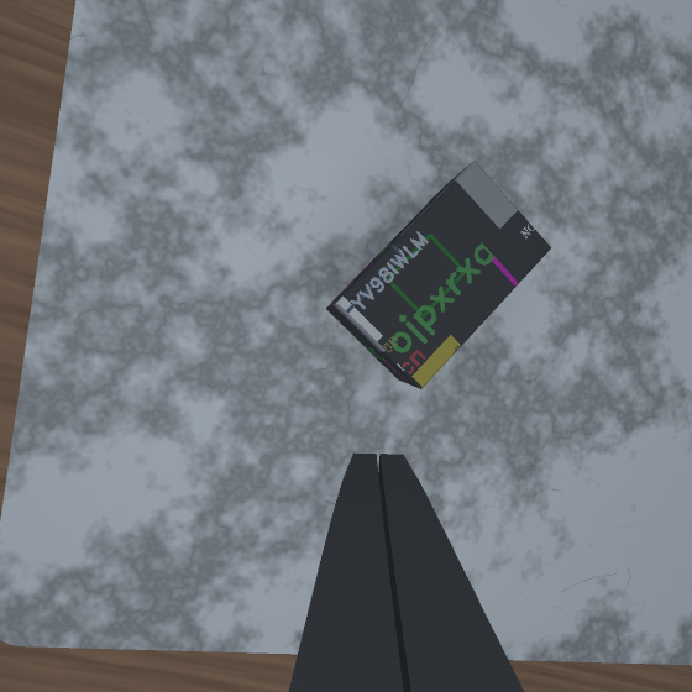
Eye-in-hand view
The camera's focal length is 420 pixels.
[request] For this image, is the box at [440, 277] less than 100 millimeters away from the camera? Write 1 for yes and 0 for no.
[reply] 0
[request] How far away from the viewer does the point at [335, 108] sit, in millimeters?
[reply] Maybe 167 millimeters.
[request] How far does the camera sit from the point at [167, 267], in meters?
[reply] The camera is 0.159 meters from the point at [167, 267].
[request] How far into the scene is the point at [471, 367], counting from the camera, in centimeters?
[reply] Its depth is about 18.0 centimeters.
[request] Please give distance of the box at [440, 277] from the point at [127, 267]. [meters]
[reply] I get 0.116 meters.
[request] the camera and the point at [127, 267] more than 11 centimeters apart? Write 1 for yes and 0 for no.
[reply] 1
